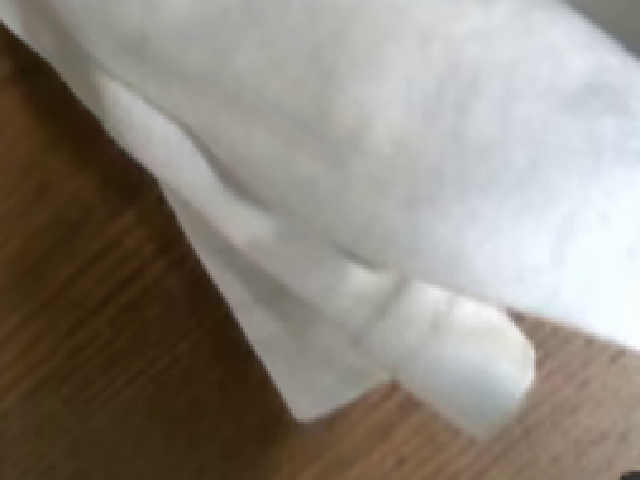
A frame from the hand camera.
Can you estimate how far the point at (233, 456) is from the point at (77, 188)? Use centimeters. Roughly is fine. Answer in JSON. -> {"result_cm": 5}
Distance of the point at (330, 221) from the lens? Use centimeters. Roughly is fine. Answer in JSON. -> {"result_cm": 10}
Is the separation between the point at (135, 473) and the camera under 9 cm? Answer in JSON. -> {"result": false}
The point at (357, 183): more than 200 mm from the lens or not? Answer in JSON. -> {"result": false}
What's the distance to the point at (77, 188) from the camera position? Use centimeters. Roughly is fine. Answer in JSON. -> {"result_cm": 13}
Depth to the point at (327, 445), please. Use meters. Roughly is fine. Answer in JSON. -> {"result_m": 0.14}
